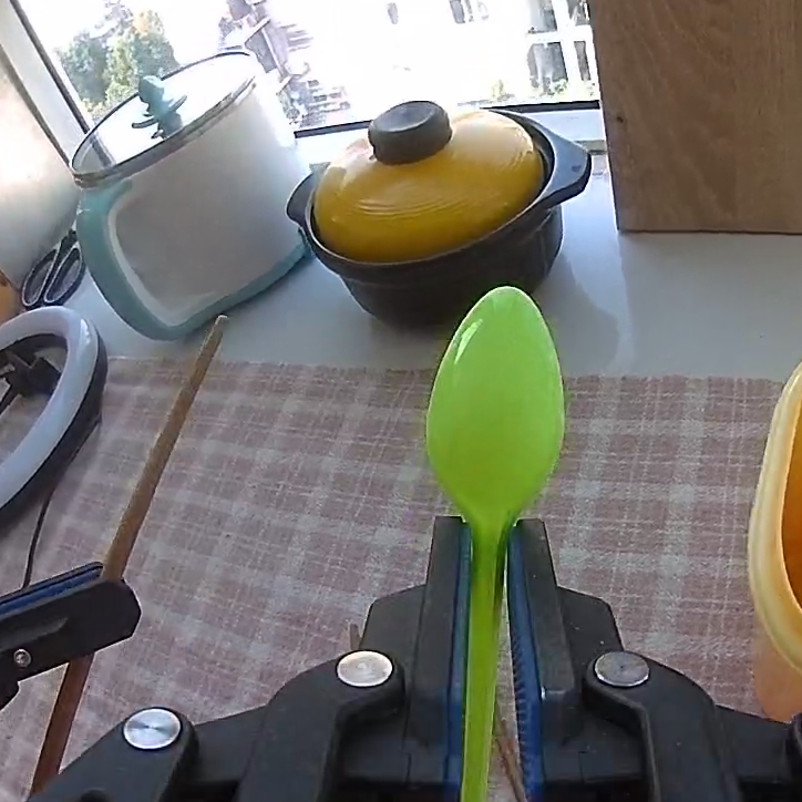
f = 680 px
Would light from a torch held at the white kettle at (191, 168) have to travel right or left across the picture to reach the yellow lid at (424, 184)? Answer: right
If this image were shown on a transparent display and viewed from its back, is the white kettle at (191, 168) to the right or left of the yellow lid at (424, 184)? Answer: right
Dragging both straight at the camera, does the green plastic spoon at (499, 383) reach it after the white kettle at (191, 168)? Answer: no
